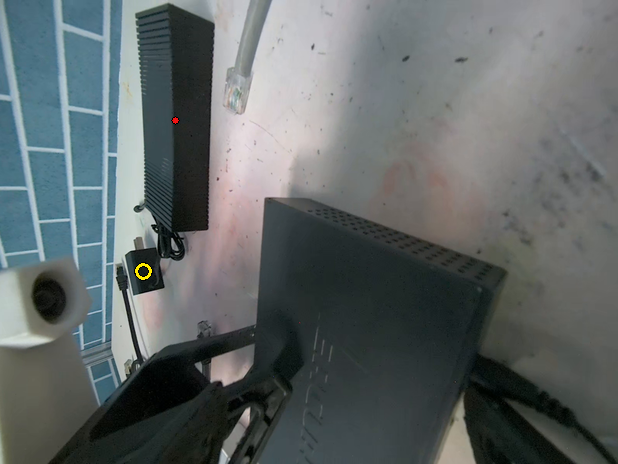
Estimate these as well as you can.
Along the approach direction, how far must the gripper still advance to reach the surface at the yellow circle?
203 mm
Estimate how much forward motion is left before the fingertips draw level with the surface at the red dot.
137 mm
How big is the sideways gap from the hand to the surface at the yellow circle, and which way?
Left 233 mm
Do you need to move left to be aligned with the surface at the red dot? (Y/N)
Y
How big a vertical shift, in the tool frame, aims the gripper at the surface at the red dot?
Up 77 mm
